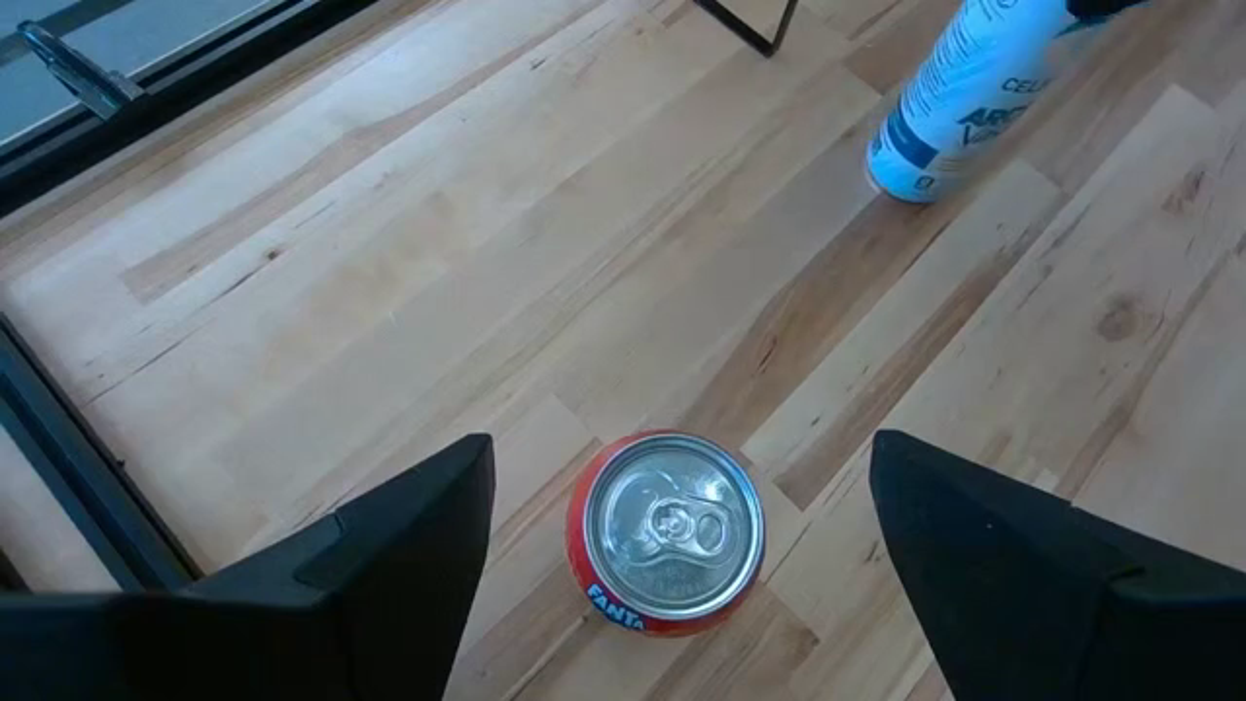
1. How wide must the gripper open to fit around the upright red Fanta can near (664, 530)? (in centimetres) Round it.
6
2. How much distance separates the camera from the upright red Fanta can near (664, 530)? (in centimetres) Round it.
19
